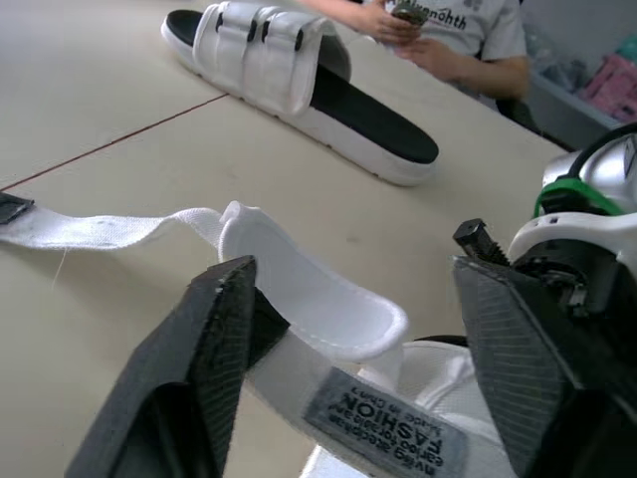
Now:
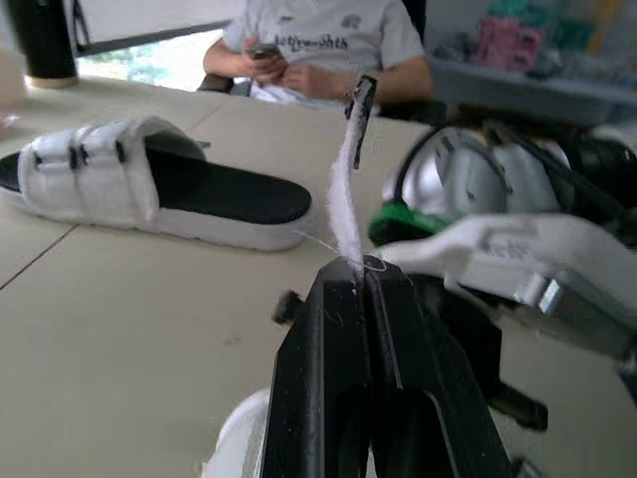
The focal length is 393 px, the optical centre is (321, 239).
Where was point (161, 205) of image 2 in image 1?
[311, 104]
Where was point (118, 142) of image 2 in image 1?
[301, 31]
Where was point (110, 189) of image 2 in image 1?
[273, 72]
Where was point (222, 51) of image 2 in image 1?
out of view
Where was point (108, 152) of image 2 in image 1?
[288, 37]
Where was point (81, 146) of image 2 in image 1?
[265, 23]
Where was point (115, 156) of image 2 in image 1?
[293, 43]
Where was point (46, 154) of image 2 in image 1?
[229, 19]
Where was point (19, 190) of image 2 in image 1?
[191, 44]
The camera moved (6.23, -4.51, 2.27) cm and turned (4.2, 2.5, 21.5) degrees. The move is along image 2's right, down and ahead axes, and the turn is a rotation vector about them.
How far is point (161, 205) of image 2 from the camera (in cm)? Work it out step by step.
In image 1: (311, 104)
Lens distortion: small
Without the rotation = (311, 104) rotated by (-4.2, -2.5, -21.5) degrees = (252, 150)
Shift in x = 252 - 161 = 91 px
Pixels from centre = 252 - 321 = -69 px
Depth = (focal length × move right - pixels from centre × move ahead) / shift = (393 × 6.23 - (-69) × 2.27) / 91 = (2448.39 - (-156.63)) / 91 = 2605.02 / 91 = 28.6 cm
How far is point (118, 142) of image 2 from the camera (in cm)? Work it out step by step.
In image 1: (301, 31)
Lens distortion: small
Without the rotation = (301, 31) rotated by (-4.2, -2.5, -21.5) degrees = (217, 89)
Shift in x = 217 - 118 = 99 px
Pixels from centre = 217 - 321 = -104 px
Depth = (focal length × move right - pixels from centre × move ahead) / shift = (393 × 6.23 - (-104) × 2.27) / 99 = (2448.39 - (-236.08)) / 99 = 2684.47 / 99 = 27.1 cm
